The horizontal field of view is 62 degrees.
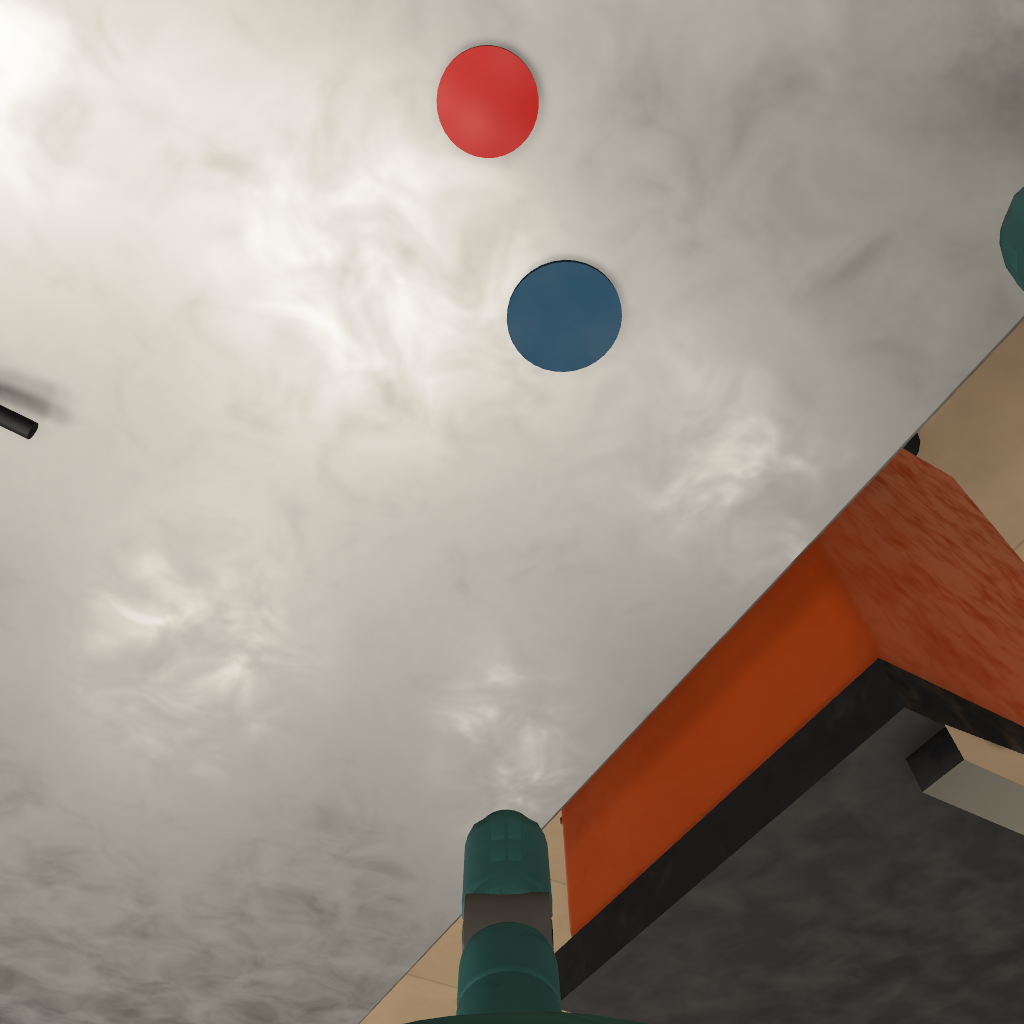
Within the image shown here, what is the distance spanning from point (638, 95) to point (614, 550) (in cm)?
30.1

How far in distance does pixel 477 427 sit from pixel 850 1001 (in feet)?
2.286

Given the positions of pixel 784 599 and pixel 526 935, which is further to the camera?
pixel 784 599

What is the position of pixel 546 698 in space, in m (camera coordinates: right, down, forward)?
(0.029, 0.155, 0.707)

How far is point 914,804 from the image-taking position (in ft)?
2.179

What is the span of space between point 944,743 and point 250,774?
565mm

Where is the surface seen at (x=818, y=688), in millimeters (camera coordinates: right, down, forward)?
(253, 146, 703)

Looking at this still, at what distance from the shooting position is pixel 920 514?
1.064 m

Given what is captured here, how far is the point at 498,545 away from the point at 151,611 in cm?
27.2

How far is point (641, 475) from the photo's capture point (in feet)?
1.923

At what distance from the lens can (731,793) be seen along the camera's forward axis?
0.730 meters

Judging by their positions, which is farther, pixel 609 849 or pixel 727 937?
pixel 609 849

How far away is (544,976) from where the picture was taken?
17.7 centimetres

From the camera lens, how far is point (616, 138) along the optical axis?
0.465 meters

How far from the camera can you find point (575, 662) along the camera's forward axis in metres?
0.684

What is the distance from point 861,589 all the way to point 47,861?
0.810 metres

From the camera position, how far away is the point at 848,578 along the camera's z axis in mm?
767

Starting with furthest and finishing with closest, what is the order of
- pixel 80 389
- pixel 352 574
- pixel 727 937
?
pixel 727 937
pixel 352 574
pixel 80 389

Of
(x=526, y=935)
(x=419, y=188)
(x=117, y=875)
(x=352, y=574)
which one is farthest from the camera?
(x=117, y=875)

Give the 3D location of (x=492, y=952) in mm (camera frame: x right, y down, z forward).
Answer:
(-4, 93, 180)

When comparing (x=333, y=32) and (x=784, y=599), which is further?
(x=784, y=599)

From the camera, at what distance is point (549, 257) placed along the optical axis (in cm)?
50.1
